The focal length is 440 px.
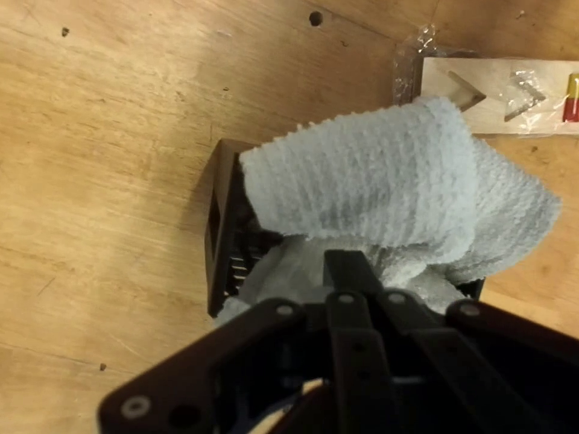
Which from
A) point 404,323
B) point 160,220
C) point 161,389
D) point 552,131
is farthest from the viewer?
point 552,131

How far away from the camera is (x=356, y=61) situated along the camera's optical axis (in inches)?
12.71

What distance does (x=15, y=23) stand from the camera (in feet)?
0.903

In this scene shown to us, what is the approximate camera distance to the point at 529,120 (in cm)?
34.2

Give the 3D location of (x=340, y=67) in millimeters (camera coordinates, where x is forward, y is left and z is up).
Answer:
(321, -36, 108)

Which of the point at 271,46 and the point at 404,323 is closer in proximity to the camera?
the point at 404,323

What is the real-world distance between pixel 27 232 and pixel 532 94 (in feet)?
1.245

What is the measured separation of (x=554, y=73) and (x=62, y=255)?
38.4 centimetres

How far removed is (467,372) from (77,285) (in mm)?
298

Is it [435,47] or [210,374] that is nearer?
[210,374]

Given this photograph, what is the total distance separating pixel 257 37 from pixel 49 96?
14.6cm

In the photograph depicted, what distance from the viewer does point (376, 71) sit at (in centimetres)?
32.7

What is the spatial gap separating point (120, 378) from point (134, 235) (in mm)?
117

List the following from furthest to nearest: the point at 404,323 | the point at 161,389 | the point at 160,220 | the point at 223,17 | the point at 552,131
the point at 552,131
the point at 160,220
the point at 223,17
the point at 404,323
the point at 161,389

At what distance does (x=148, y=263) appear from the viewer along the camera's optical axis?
0.325 meters

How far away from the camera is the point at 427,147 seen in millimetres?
165

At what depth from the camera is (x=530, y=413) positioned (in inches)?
3.05

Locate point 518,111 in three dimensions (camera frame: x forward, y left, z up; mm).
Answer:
(338, -170, 78)

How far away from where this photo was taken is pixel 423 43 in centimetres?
32.8

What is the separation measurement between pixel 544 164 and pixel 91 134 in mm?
350

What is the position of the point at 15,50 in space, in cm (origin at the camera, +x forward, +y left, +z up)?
(27.8, 17.8, 10.8)

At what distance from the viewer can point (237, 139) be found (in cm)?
31.8
